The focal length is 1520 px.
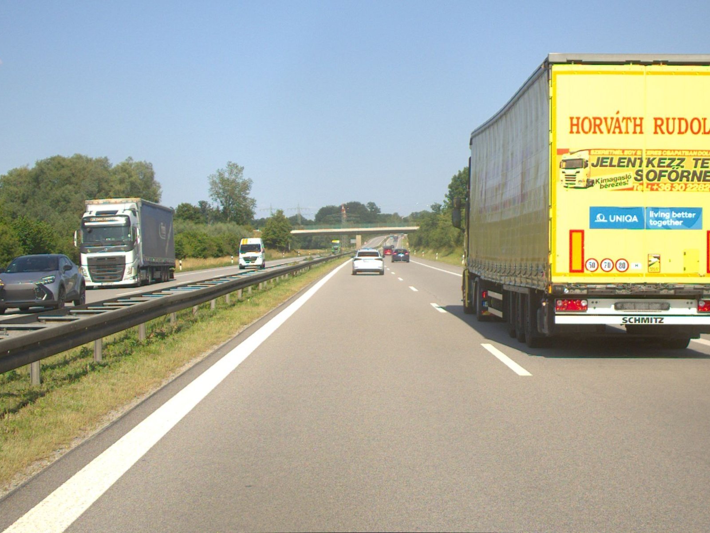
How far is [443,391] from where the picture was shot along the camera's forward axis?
16123mm

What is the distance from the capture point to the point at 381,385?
667 inches

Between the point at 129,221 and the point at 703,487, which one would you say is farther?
the point at 129,221

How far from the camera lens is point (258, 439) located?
12062mm

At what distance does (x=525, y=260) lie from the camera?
24.8 metres

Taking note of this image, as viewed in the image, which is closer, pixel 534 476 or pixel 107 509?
pixel 107 509

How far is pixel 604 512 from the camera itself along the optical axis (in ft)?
28.8

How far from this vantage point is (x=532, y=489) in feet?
31.8

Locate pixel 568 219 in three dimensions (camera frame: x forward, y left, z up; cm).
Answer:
(1886, -265, 58)

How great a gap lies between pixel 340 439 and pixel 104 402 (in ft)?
10.8

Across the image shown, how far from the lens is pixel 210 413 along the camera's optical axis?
13.9m

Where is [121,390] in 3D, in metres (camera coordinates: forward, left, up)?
(15.74, 2.41, -1.27)

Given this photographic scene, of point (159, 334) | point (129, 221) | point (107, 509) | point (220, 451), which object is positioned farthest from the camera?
point (129, 221)

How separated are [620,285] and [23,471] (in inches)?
420

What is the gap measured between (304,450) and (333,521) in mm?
2919

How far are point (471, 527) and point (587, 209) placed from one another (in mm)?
10905

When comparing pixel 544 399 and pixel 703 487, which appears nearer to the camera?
pixel 703 487

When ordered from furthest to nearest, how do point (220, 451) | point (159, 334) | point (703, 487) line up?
1. point (159, 334)
2. point (220, 451)
3. point (703, 487)

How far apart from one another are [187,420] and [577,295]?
7.01m

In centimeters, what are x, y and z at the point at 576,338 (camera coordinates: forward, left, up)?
(1932, -281, -91)

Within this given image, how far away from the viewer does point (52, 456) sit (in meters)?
11.1

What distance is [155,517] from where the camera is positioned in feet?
28.2

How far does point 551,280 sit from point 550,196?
4.09 ft
